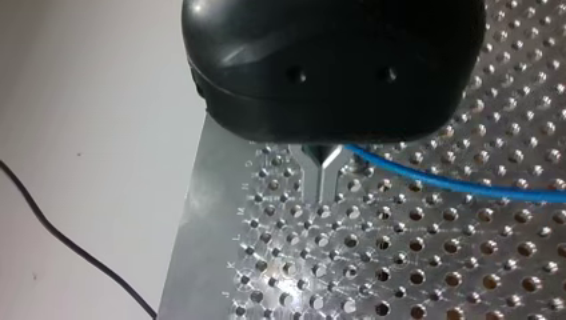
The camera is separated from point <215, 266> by 0.29 meters.
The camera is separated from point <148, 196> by 0.33 meters.
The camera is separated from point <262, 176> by 0.31 meters.
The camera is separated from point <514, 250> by 0.24 meters.
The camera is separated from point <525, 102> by 0.27 meters.
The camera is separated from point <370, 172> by 0.29 meters.
